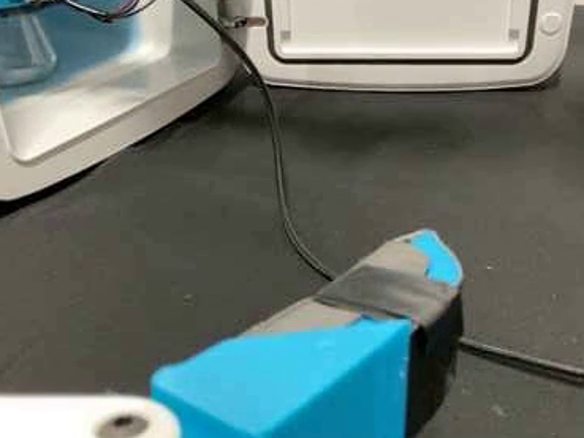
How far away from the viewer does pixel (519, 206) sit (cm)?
40.2 centimeters
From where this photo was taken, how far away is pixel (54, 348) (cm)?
32.7 centimeters
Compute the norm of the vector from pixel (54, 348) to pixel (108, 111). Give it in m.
0.221 meters
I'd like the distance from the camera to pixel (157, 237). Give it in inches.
15.8 inches
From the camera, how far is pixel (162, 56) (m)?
0.592 meters
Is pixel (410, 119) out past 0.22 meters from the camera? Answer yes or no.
Yes
